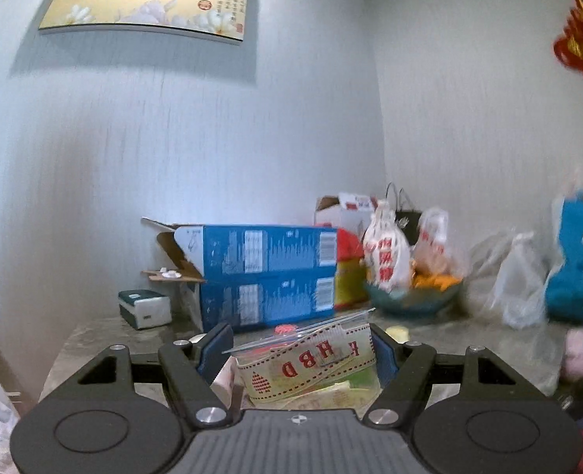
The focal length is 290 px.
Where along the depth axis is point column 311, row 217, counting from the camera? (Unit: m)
0.984 m
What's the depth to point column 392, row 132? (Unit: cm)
116.2 cm
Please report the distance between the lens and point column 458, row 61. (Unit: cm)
85.5 cm
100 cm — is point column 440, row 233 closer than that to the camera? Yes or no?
yes
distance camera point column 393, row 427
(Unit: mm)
51 mm
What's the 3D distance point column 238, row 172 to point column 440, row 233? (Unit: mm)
572 mm
